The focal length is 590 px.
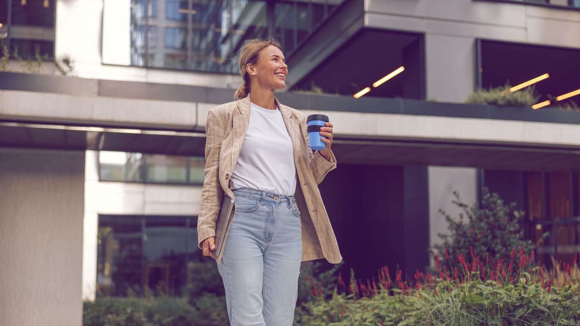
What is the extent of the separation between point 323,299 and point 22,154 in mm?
4198

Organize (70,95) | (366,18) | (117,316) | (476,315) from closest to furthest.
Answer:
1. (476,315)
2. (70,95)
3. (117,316)
4. (366,18)

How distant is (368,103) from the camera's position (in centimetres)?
827

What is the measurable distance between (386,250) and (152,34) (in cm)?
928

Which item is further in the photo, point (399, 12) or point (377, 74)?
point (377, 74)

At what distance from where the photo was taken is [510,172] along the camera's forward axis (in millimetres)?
15469

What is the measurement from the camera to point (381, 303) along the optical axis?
6738mm

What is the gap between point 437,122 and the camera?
307 inches

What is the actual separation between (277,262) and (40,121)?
4552 millimetres

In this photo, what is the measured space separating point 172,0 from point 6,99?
12480 mm

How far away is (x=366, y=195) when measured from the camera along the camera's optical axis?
16859 mm

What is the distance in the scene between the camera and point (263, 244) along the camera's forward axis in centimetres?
271

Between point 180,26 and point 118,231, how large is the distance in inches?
254

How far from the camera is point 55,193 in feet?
23.4

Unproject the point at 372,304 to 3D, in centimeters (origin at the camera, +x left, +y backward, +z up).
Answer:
(-95, -684, -164)

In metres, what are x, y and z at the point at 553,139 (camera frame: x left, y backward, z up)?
(-3.70, -8.30, 0.33)

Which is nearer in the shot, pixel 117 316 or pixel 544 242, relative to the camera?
pixel 117 316

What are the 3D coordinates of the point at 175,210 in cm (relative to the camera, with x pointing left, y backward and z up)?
(355, -1836, -147)

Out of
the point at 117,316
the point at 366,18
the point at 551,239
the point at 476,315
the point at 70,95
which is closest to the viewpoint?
the point at 476,315

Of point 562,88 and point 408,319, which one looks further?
point 562,88

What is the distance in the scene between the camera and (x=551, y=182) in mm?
16531

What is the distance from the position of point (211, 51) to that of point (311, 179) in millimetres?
15683

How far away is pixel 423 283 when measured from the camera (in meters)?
8.63
